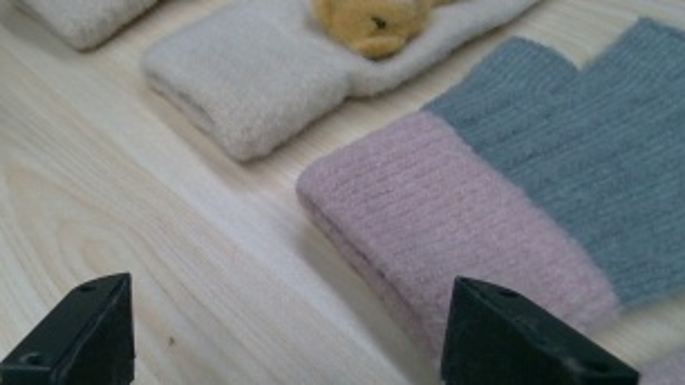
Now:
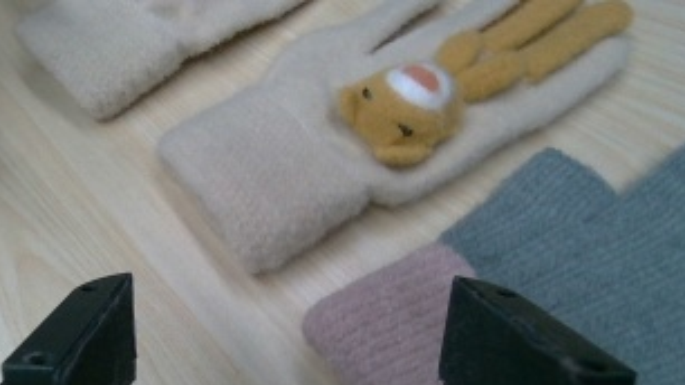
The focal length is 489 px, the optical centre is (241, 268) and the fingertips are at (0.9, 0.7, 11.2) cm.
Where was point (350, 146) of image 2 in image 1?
[327, 44]
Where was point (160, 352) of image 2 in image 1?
[157, 238]
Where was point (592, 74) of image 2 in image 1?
out of view
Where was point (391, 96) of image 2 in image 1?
out of view
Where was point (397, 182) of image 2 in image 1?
[375, 69]
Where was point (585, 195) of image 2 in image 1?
[549, 71]
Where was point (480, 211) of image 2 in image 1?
[454, 89]
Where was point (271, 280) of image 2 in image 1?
[261, 169]
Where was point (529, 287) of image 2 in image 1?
[506, 144]
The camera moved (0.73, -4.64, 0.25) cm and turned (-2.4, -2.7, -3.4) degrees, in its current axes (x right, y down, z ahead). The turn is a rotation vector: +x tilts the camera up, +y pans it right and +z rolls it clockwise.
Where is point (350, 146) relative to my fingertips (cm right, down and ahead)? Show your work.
Match in image 1: (327, 44)
Lens distortion: small
Without the rotation = (327, 44) rotated by (2.4, 2.7, 3.4) degrees = (367, 23)
Disparity in y = 23 - 146 = -123 px
Pixels from centre = 23 - 268 = -245 px
Depth = (focal length * move down - pixels from centre * move ahead) / disparity = (489 * (-4.64) - (-245) * 0.25) / (-123) = (-2268.96 - (-61.25)) / (-123) = -2207.71 / (-123) = 17.9 cm
Right of the camera = (x - centre x) * depth / focal length = (350 - 241) * 17.9 / 489 = 4.0 cm
Down from the camera = (y - centre y) * depth / focal length = (146 - 268) * 17.9 / 489 = -4.5 cm
Offset = (right, down, depth) - fingertips = (4.0, -4.5, 17.9) - (0.9, 0.7, 11.2) = (3.1, -5.2, 6.7) cm
Between the fingers? no
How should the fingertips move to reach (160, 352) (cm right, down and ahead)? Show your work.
Match in image 1: (157, 238)
Lens distortion: small
Without the rotation = (157, 238) rotated by (2.4, 2.7, 3.4) degrees = (183, 213)
Disparity in y = 213 - 352 = -139 px
Pixels from centre = 213 - 268 = -55 px
Depth = (focal length * move down - pixels from centre * move ahead) / disparity = (489 * (-4.64) - (-55) * 0.25) / (-139) = (-2268.96 - (-13.75)) / (-139) = -2255.21 / (-139) = 16.2 cm
Right of the camera = (x - centre x) * depth / focal length = (160 - 241) * 16.2 / 489 = -2.7 cm
Down from the camera = (y - centre y) * depth / focal length = (352 - 268) * 16.2 / 489 = 2.8 cm
Offset = (right, down, depth) - fingertips = (-2.7, 2.8, 16.2) - (0.9, 0.7, 11.2) = (-3.6, 2.1, 5.0) cm
Between the fingers? no
